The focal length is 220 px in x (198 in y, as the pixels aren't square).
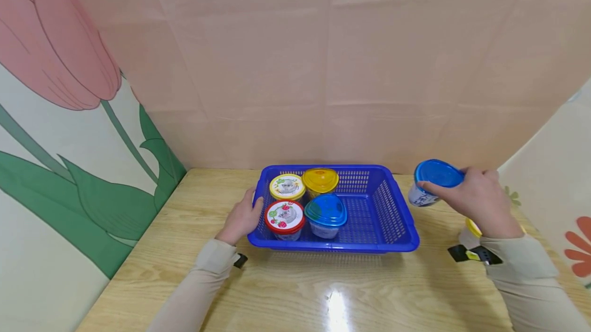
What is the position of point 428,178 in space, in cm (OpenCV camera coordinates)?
(26.9, 2.8, 46.9)

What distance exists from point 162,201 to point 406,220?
669 mm

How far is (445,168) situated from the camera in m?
0.479

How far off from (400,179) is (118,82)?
0.856 metres

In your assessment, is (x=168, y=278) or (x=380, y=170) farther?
(x=380, y=170)

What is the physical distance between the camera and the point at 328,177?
58.2cm

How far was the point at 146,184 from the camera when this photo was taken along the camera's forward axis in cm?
59.6

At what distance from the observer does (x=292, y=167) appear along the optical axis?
65.3 centimetres

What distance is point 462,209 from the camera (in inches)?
15.03

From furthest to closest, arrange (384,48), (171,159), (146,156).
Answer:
(171,159), (146,156), (384,48)

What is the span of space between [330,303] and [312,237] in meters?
0.159

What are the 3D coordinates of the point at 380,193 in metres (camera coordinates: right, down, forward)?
(0.225, 0.082, 0.605)

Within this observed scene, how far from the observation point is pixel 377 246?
0.448m

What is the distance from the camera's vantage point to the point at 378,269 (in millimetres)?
511

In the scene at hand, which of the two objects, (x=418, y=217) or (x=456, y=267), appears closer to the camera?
(x=456, y=267)

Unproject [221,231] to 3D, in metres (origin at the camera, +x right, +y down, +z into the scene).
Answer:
(-0.151, 0.149, 0.447)

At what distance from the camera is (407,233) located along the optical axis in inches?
18.49

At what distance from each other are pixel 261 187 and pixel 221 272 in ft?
0.792

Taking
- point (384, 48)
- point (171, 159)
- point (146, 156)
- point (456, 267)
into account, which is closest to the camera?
point (384, 48)

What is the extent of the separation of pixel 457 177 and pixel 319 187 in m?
0.290

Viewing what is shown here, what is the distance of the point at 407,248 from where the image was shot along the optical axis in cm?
44.8

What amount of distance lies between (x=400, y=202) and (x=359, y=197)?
0.154 m

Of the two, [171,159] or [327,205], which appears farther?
[171,159]
